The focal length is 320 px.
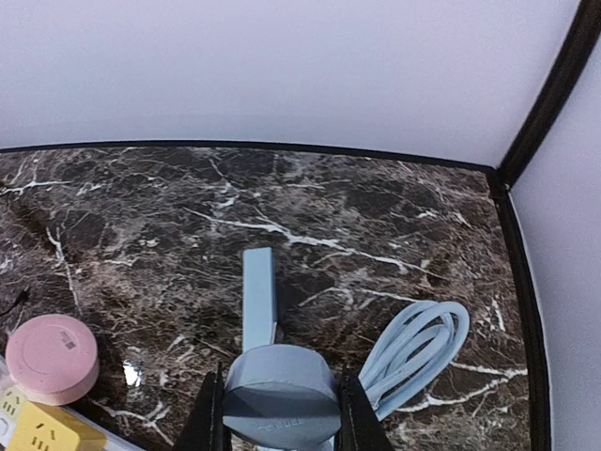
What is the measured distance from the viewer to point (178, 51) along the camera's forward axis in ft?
1.198

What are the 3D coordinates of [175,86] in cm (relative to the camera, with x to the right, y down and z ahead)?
(-16.7, -20.0, 41.3)

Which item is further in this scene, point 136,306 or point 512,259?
point 512,259

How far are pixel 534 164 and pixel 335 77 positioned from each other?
0.332 meters

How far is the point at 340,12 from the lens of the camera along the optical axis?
31.0 centimetres

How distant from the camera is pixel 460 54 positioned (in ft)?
1.062

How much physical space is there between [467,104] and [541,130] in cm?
12.4

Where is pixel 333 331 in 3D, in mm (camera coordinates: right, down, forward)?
(42, 105, 309)

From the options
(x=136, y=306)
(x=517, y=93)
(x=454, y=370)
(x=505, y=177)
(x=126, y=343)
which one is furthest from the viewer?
(x=505, y=177)

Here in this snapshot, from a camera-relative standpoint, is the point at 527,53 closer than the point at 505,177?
Yes

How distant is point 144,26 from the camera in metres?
0.334

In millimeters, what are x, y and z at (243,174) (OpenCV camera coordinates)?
(-65, -70, 427)

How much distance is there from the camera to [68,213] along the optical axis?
1.300 ft

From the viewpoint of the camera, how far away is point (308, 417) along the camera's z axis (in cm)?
7.9

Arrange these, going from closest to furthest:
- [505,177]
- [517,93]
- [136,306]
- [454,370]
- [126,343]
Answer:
[454,370], [126,343], [136,306], [517,93], [505,177]

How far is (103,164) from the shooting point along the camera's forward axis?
45.0cm

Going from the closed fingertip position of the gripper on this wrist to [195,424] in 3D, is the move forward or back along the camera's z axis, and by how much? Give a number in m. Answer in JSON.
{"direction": "back", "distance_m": 0.028}

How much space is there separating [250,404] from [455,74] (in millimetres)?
427

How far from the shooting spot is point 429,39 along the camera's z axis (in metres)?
0.319

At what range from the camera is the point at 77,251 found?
1.186ft

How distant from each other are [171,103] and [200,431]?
46.9 cm

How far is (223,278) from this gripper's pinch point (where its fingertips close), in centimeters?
25.9

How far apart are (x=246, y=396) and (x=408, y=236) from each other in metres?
0.331

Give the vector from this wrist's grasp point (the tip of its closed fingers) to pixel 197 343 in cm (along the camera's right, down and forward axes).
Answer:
(-9.5, 6.6, 20.8)

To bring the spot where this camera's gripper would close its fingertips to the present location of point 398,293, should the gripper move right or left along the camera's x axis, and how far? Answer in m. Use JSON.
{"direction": "right", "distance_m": 0.115}

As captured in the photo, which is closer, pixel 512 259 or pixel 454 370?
pixel 454 370

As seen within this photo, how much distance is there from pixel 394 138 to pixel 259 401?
0.445m
